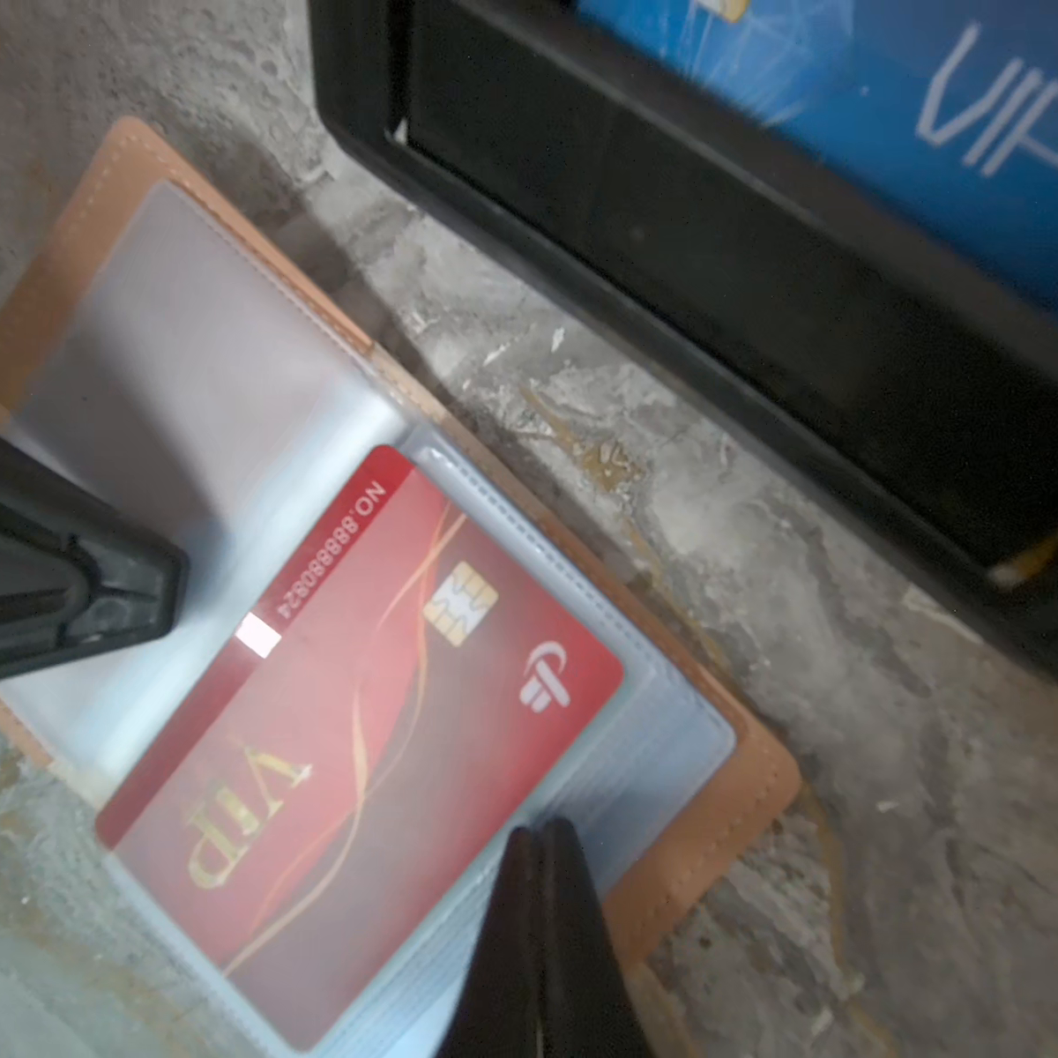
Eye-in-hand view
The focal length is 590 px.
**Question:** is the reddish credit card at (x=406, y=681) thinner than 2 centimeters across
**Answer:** No.

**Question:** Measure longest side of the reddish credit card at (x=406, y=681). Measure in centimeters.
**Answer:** About 8.5 centimeters, I think.

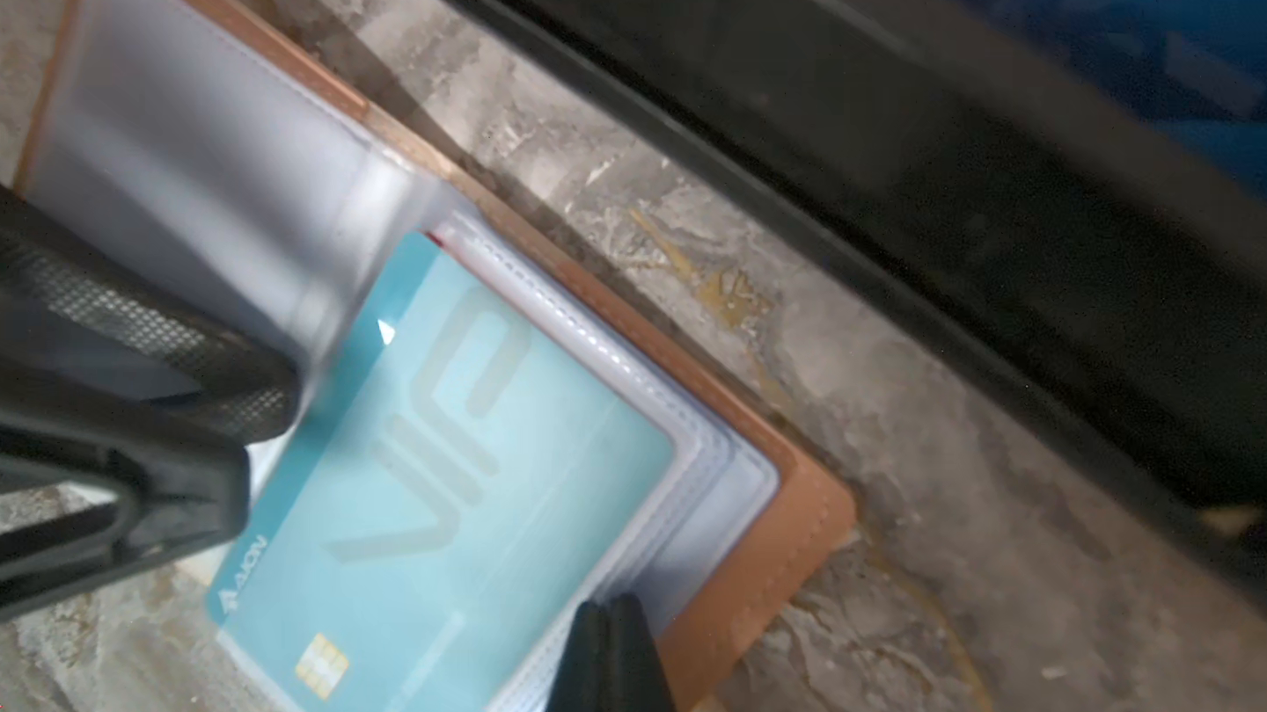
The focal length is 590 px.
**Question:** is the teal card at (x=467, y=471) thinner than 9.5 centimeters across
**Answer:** Yes.

